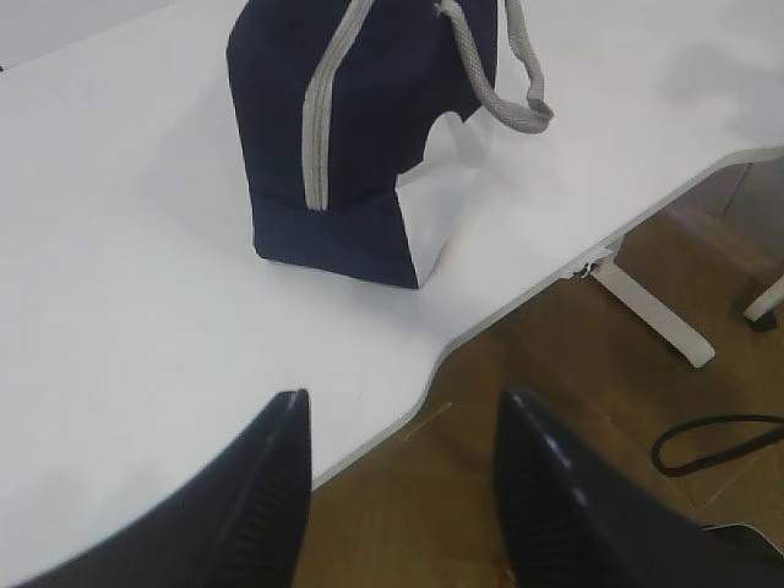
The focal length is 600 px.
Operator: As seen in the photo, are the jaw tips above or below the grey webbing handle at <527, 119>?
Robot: below
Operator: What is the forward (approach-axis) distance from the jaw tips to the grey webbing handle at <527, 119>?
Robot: 30.9cm
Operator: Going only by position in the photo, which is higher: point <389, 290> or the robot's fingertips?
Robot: point <389, 290>
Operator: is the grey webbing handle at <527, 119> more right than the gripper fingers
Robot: yes
